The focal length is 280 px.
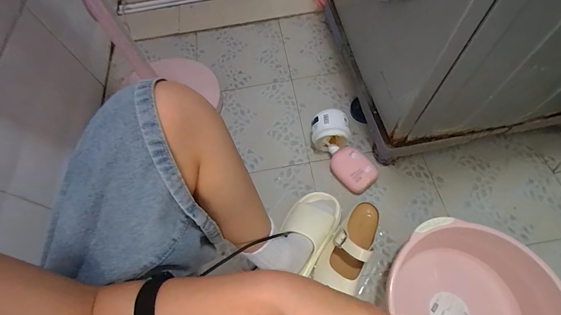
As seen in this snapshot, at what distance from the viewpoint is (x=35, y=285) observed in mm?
248

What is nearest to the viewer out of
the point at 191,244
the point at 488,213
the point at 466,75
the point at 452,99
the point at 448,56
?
the point at 191,244

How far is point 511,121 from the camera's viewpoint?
2.117 ft

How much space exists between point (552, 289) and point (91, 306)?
69.7cm

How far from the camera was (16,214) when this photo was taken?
1.994ft

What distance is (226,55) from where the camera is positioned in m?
0.98

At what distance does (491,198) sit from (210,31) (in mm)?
1022

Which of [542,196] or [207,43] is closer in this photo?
[542,196]

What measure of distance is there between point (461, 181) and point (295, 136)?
455 millimetres

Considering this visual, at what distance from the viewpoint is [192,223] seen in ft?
1.17

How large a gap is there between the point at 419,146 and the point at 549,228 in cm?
36.1

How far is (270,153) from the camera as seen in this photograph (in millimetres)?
791

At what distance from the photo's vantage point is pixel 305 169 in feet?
2.50

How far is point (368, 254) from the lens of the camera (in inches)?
22.02

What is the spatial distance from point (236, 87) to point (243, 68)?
7.9cm

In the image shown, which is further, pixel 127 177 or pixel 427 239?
pixel 427 239

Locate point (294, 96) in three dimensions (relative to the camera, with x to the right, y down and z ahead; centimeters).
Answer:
(4.5, -19.0, 87.5)

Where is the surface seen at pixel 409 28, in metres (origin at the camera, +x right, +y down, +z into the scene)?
(0.232, -0.231, 0.494)

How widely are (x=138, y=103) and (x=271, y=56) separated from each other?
0.73 m

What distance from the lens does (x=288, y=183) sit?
747mm

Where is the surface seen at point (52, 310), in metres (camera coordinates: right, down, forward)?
(-0.196, 0.132, 0.249)

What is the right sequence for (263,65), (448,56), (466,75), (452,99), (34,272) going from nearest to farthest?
(34,272) < (448,56) < (466,75) < (452,99) < (263,65)

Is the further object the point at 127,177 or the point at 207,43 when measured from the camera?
the point at 207,43
